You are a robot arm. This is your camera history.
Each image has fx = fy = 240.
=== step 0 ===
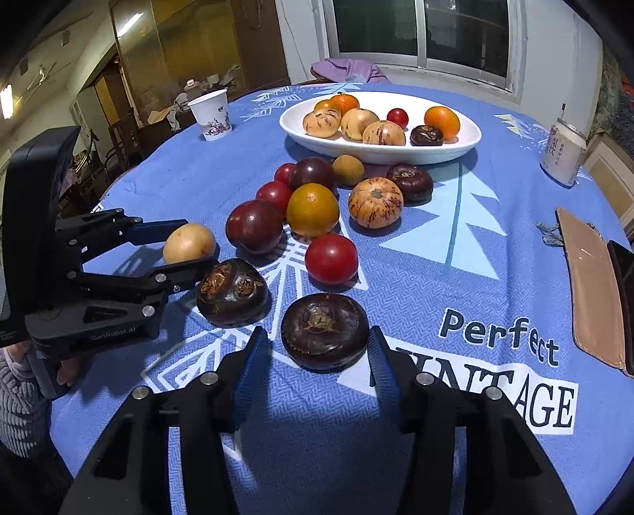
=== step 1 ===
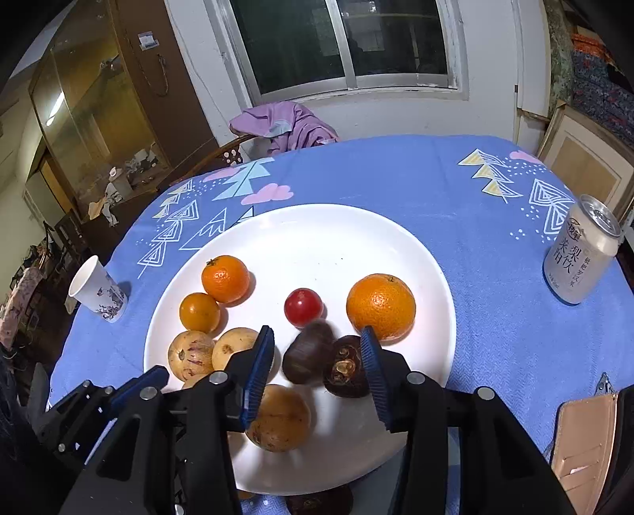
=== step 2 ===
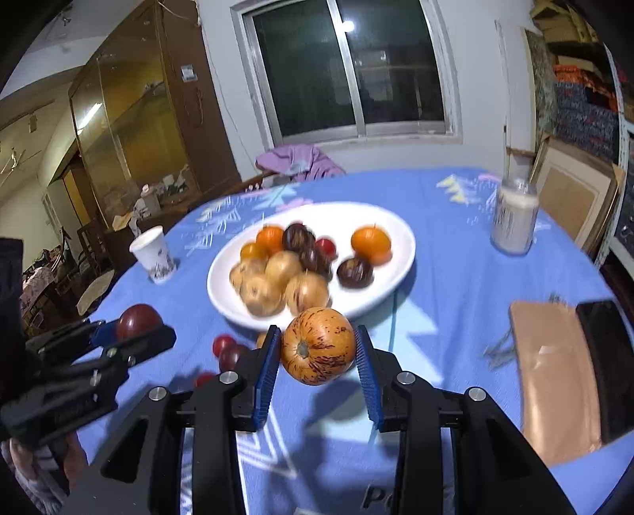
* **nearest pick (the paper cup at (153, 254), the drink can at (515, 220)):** the drink can
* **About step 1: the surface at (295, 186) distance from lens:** 35.0 cm
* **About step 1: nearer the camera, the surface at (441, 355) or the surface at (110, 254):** the surface at (441, 355)
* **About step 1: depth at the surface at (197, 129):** 104.2 cm
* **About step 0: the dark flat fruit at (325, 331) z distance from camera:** 11.2 cm
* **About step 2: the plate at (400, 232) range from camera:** 28.9 cm
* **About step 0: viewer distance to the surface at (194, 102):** 32.4 cm
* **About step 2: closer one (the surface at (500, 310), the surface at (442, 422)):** the surface at (442, 422)
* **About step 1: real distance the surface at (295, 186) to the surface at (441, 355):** 30.4 cm
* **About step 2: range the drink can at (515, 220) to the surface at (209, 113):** 151.0 cm
